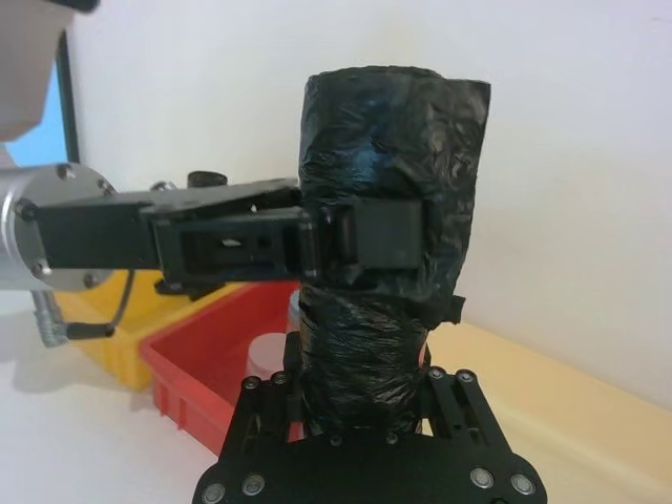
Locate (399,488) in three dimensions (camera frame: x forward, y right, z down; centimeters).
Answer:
(9.8, 1.5, 5.7)

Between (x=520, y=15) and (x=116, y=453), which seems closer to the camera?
(x=116, y=453)

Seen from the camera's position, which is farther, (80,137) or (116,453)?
(80,137)

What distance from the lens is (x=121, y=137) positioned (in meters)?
0.782

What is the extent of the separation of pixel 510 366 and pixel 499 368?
0.012 metres

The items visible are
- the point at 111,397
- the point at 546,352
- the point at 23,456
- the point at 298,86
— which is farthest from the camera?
the point at 298,86

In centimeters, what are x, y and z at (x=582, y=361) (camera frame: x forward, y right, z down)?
(45.8, 27.4, 12.3)

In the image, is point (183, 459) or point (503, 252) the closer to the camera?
point (183, 459)

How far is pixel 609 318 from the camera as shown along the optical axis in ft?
1.413

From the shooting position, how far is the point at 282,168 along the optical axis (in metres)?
0.587

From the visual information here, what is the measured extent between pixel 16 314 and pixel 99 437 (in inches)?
8.45

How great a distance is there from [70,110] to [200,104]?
413 mm

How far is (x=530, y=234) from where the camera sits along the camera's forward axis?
17.54 inches

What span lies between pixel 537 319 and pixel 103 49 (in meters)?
0.823

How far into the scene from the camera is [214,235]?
121mm

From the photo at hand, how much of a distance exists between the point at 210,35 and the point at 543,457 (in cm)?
66.5

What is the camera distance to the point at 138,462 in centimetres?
33.4

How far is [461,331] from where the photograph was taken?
460 millimetres

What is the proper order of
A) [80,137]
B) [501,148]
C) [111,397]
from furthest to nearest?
[80,137]
[501,148]
[111,397]

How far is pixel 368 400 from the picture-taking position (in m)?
0.127

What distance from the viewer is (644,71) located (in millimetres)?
357

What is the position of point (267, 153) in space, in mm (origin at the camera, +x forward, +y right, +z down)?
(594, -99, -140)

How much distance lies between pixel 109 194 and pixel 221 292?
10.38 inches
